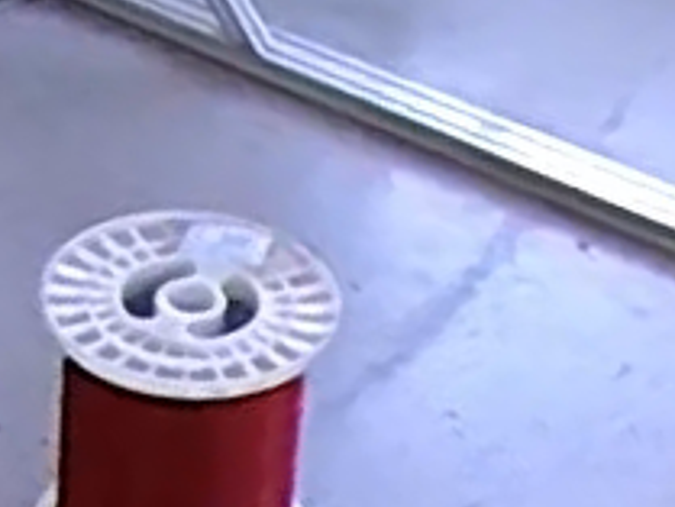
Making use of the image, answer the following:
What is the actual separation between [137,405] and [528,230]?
65.1cm

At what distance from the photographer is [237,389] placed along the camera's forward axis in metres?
1.174

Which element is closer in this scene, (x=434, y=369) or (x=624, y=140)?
(x=434, y=369)

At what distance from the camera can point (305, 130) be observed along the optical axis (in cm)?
184.4

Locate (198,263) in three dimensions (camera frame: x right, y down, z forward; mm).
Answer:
(-93, 7, 1248)

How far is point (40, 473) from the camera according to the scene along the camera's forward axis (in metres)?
1.434

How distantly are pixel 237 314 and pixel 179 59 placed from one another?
0.745 metres

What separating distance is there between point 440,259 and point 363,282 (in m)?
0.085

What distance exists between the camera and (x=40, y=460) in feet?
4.722

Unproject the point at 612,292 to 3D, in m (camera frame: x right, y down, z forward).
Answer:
(0.249, 0.035, 1.692)

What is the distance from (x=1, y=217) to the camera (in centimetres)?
165.2

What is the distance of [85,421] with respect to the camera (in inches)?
46.91

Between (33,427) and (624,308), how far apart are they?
1.812ft

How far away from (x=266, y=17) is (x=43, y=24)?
27.7 cm

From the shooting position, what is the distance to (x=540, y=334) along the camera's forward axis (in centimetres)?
162.4

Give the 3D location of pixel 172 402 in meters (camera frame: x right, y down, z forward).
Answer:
(-0.104, 0.094, 1.174)

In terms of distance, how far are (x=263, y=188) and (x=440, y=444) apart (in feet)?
1.204

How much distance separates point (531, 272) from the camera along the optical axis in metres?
1.709

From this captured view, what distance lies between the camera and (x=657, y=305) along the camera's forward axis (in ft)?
5.554

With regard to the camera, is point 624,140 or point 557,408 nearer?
point 557,408
